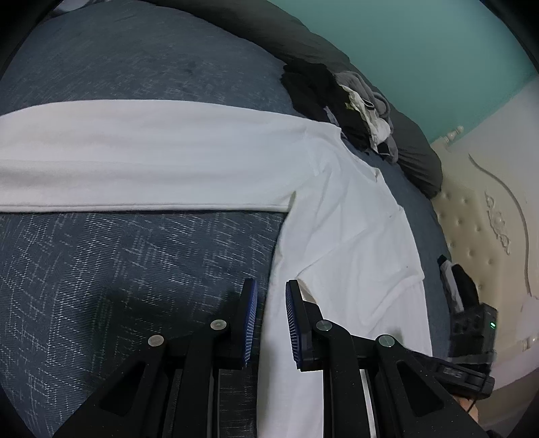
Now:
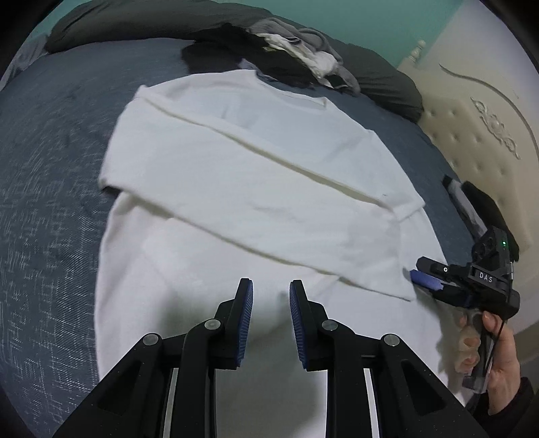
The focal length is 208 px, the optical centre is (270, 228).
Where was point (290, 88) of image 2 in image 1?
[356, 151]
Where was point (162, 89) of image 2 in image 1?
[287, 123]
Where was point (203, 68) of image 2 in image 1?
[305, 109]
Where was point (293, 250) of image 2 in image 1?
[366, 294]
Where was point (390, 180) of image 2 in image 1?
[408, 254]
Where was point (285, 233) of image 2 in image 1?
[364, 283]
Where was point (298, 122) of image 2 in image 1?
[366, 194]
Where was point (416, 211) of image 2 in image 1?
[418, 282]
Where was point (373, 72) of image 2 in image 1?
[412, 147]
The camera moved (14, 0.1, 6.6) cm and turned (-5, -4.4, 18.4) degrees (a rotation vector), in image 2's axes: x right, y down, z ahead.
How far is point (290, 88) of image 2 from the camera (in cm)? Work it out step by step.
Same point in image 1: (356, 151)
Lens distortion: too large to triangulate
Depth ~ 40.8 cm
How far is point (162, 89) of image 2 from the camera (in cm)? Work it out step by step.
Same point in image 1: (287, 123)
Lens distortion: too large to triangulate
Depth ~ 20.4 cm
